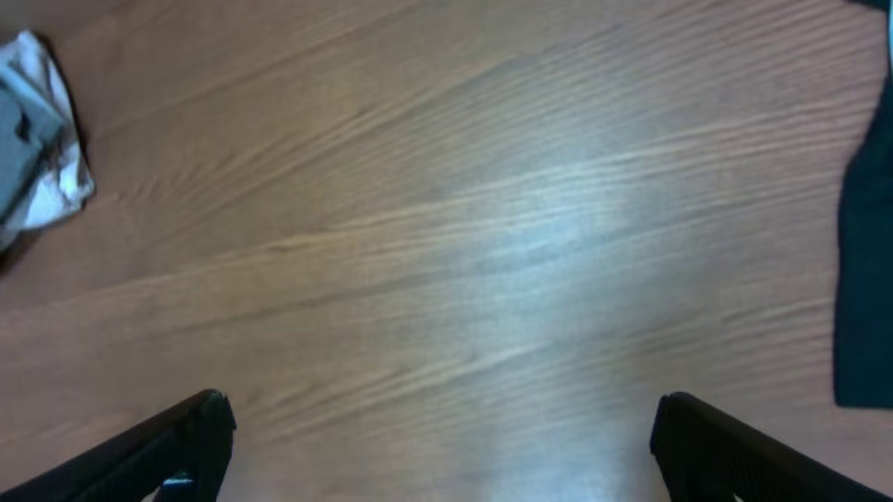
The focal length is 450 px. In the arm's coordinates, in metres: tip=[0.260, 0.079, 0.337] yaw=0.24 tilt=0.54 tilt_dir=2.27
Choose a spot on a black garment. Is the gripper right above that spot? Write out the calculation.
Black garment: pixel (863, 325)
Going straight down, the gripper lands at: (537, 304)
Offset right in the image ≈ 0.255 m
Offset up in the image ≈ -0.009 m
Image right, in the arm's axes = (cos(yaw), sin(yaw)) = (cos(0.24), sin(0.24)) = (0.971, 0.238)
Image up, in the arm's axes = (-sin(yaw), cos(yaw)) = (-0.238, 0.971)
Move = offset right × image right + offset up × image up = 0.255 × (0.971, 0.238) + (-0.009) × (-0.238, 0.971) = (0.250, 0.052) m
Target = tip + move = (0.260, 0.079) + (0.250, 0.052) = (0.510, 0.131) m
Distance to move = √(0.250² + 0.052²) = 0.255 m
Lined up (within 0.02 m)? 0.255 ≥ 0.02, so no
